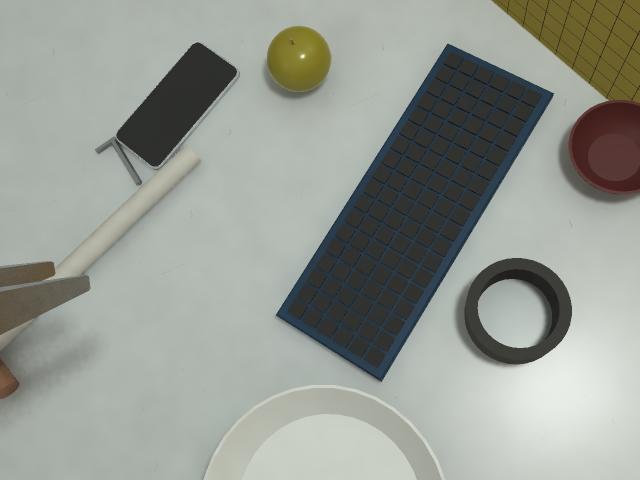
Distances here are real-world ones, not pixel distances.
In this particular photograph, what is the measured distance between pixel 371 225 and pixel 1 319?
15.96 inches

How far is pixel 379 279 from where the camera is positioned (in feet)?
2.477

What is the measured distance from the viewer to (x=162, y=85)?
86.4 centimetres

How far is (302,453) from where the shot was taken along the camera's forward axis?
73.6 centimetres

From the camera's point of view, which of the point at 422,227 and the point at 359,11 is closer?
the point at 422,227

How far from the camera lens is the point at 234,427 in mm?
712

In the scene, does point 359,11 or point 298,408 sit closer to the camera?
point 298,408

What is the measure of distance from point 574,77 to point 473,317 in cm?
29.9

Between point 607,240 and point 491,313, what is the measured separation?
140mm

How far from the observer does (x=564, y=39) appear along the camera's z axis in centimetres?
102.3

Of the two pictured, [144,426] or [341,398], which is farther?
[144,426]

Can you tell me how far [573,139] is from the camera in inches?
29.44

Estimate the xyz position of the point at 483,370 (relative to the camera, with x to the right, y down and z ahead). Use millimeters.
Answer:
(164, 131, 732)

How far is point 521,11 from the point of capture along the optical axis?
1064 millimetres

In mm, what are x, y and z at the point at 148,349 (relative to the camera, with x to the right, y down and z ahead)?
(-187, 119, 794)

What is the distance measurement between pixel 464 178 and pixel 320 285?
0.621 ft

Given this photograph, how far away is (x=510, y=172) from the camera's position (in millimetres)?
779
